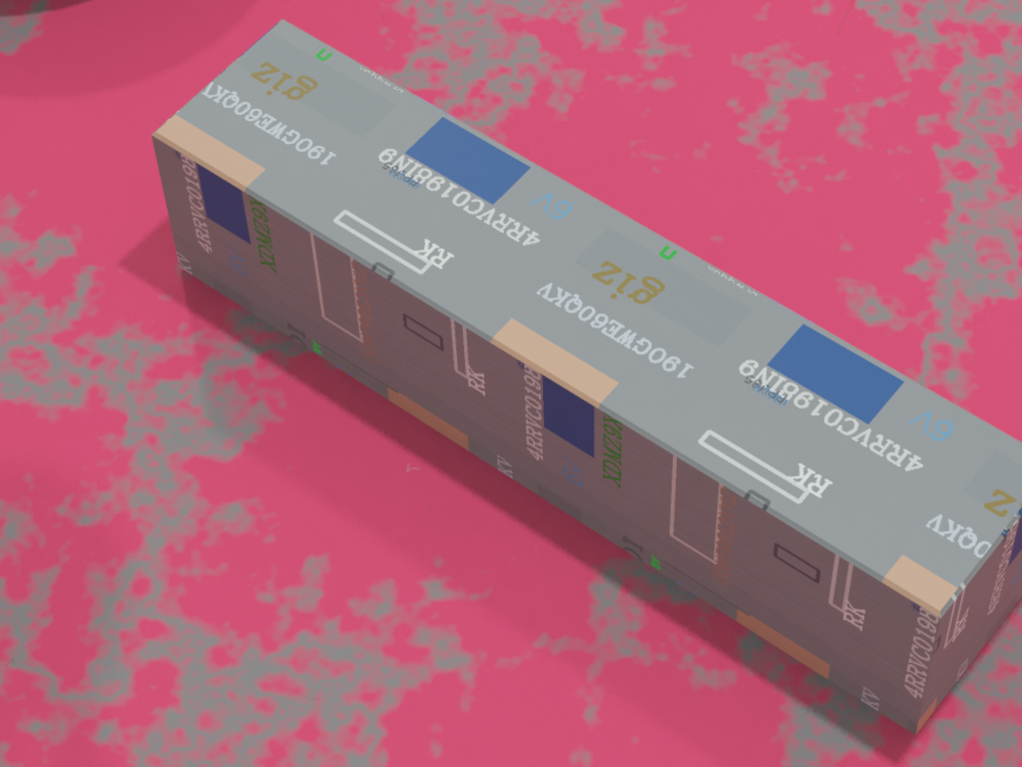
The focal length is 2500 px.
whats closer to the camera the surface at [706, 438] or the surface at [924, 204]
the surface at [706, 438]
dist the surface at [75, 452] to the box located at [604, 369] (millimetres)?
125 mm
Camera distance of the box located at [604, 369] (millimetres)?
496 mm
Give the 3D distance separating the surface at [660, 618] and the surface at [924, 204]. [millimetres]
128 mm
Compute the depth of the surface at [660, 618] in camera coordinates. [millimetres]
517 mm
